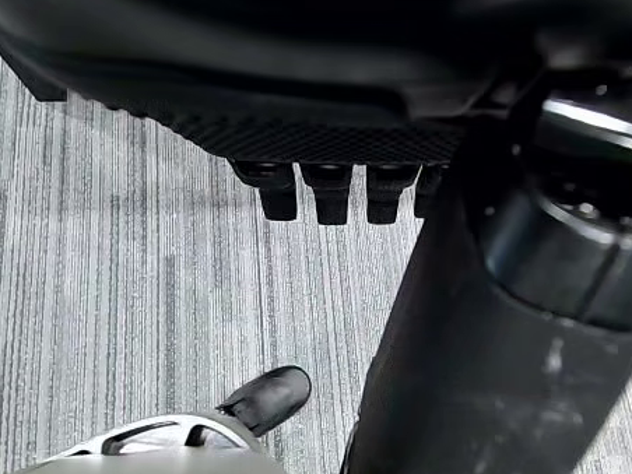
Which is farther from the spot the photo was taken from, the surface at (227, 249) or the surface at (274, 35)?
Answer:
the surface at (227, 249)
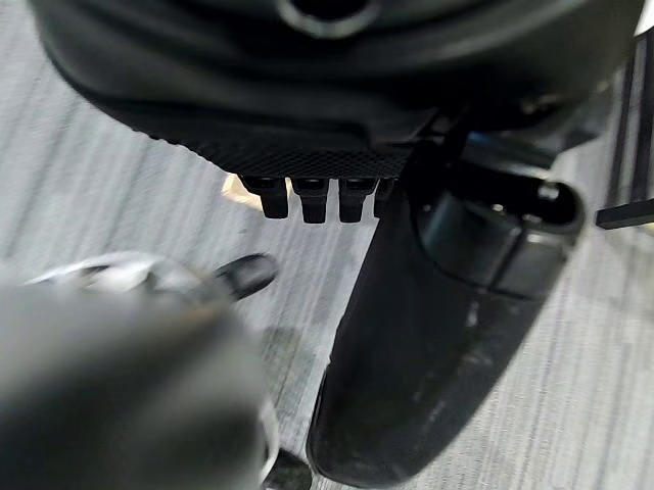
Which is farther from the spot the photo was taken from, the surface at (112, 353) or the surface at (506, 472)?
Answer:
the surface at (506, 472)
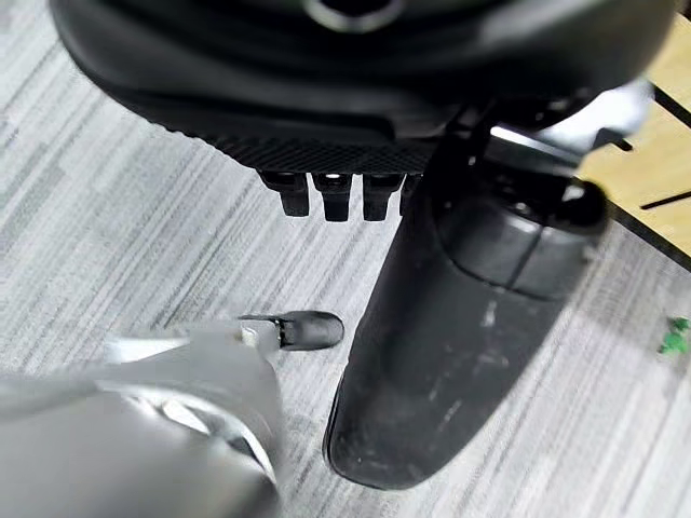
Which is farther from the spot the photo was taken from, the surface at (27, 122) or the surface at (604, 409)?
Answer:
the surface at (604, 409)
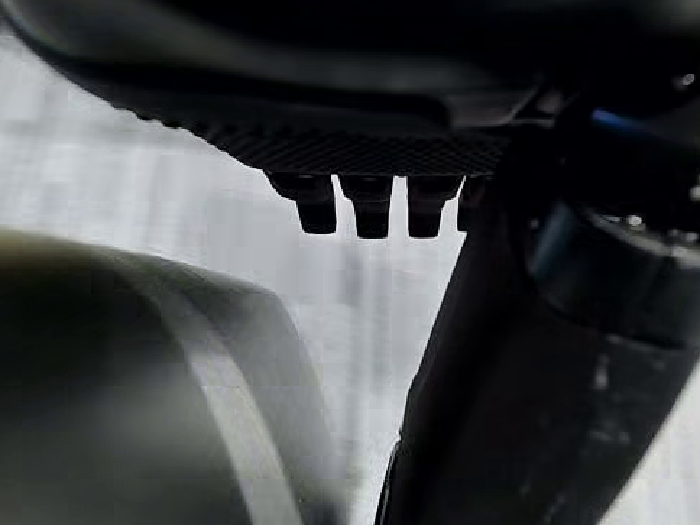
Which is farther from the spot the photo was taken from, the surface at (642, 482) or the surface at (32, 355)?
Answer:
the surface at (642, 482)
